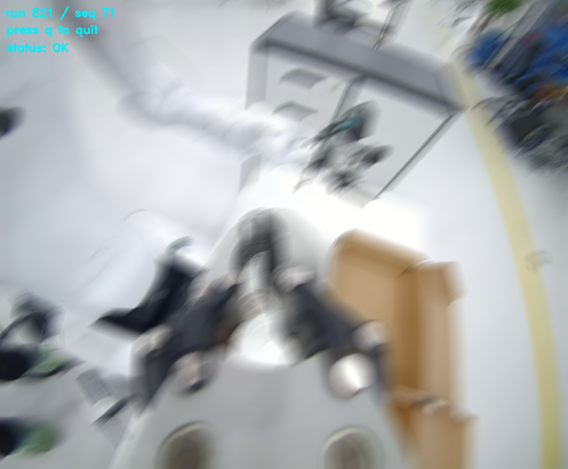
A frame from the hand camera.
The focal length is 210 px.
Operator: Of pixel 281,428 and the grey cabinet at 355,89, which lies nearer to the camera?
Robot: pixel 281,428
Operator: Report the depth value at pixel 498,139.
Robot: 7.7 feet
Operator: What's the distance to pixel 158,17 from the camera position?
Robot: 8.1 feet
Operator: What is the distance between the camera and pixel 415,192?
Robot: 5.7 feet
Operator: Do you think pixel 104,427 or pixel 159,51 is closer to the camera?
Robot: pixel 104,427
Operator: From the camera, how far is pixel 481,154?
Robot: 7.0 feet
